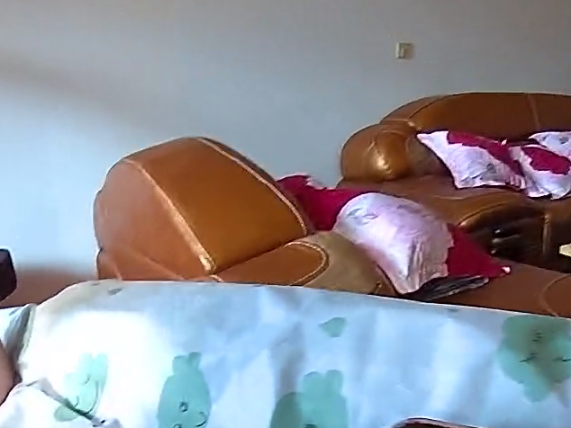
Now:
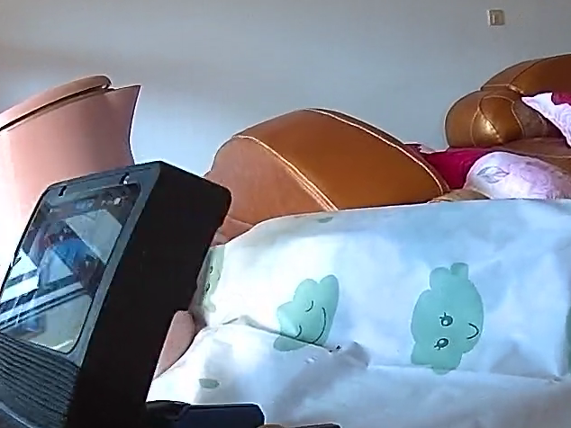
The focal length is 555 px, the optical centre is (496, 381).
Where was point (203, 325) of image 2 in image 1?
[18, 381]
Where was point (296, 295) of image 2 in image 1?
[78, 366]
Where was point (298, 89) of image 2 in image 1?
[199, 110]
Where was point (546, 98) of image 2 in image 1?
[441, 136]
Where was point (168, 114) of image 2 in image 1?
[72, 126]
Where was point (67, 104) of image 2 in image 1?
out of view
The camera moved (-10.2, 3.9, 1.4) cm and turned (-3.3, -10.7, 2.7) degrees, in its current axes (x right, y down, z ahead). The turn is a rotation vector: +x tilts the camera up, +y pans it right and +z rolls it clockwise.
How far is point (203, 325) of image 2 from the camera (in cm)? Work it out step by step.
Same point in image 1: (18, 381)
Lens distortion: too large to triangulate
Estimated depth ≈ 38.8 cm
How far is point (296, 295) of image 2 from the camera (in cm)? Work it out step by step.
Same point in image 1: (78, 366)
Lens distortion: too large to triangulate
Estimated depth ≈ 33.9 cm
